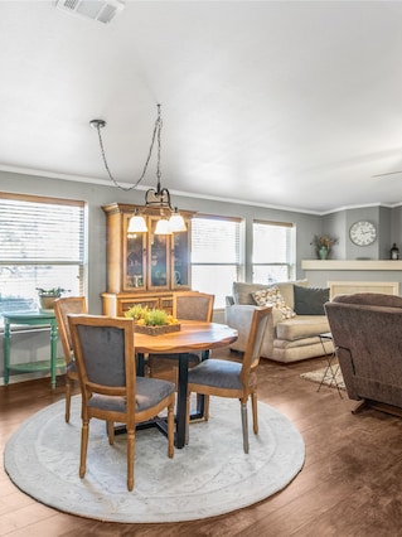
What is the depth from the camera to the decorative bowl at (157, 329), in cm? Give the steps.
Edges: (134, 330), (180, 329)
Actual size parallel to the image plane ≈ 33.2 cm
Size in pixels = √((180 - 134)² + (330 - 329)²) = 46 px
Focal length ≈ 400 px
Distance from the camera = focal length × actual size / size in pixels = 400 × 33.2 / 46 = 288.7 cm
